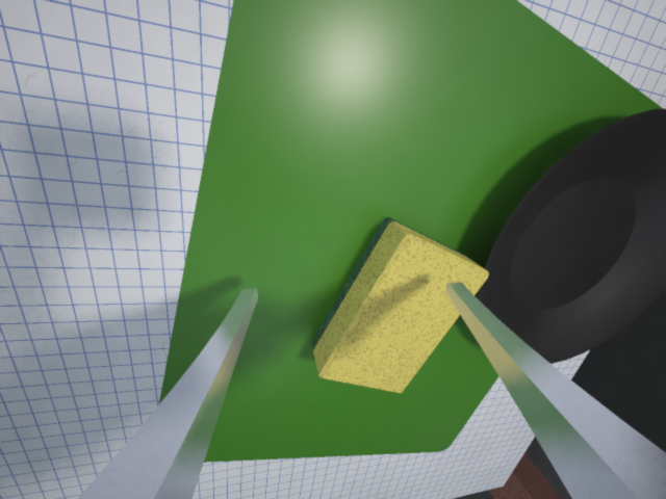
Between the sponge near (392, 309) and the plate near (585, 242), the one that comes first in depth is the sponge.
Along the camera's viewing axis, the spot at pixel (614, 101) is 6.5 inches out.
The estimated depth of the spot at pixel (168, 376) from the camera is 6.7 inches.
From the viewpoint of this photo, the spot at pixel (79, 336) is 5.8 inches away.
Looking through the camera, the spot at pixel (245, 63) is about 4.6 inches away.
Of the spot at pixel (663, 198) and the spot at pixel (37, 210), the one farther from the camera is the spot at pixel (663, 198).
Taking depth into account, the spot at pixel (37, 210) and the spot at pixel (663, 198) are 13.9 inches apart.
